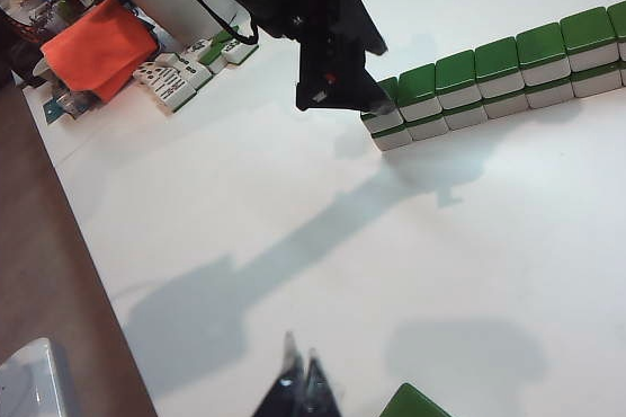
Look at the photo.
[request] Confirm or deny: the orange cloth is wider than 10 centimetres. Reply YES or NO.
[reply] YES
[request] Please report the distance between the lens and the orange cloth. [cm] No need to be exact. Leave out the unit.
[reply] 86
